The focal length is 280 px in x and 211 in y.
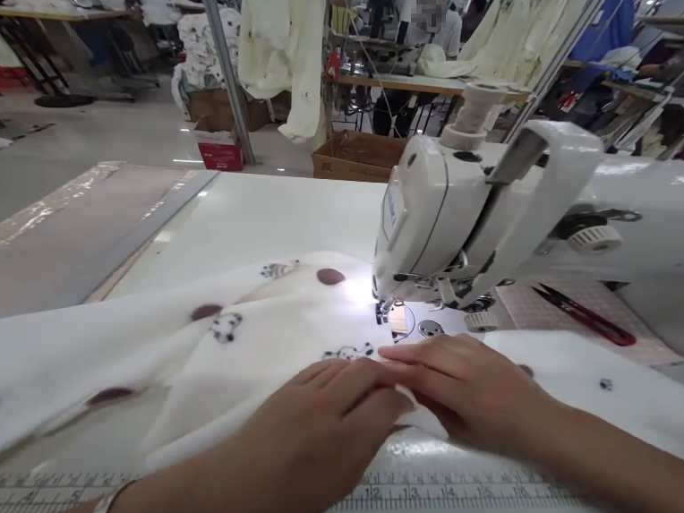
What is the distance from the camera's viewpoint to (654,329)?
266mm

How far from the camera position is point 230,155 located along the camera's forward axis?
1791 mm

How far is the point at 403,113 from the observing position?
1.50m

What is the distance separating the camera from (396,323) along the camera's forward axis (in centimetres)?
28.1

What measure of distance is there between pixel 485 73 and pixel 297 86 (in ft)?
4.70

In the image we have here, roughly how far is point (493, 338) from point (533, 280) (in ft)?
0.37

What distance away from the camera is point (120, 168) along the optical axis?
48.3cm

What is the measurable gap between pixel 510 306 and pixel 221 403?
29.7 cm

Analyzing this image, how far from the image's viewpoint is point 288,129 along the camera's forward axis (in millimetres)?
865

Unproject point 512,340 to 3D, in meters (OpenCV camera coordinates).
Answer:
(0.171, 0.112, 0.271)

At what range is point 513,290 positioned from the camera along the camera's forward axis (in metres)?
0.31

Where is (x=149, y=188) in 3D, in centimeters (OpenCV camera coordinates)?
(-28.9, -13.4, 44.4)

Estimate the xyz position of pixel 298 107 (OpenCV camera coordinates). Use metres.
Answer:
(-0.123, -0.567, 0.831)

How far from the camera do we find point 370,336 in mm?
265

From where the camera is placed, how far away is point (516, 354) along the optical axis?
0.26m
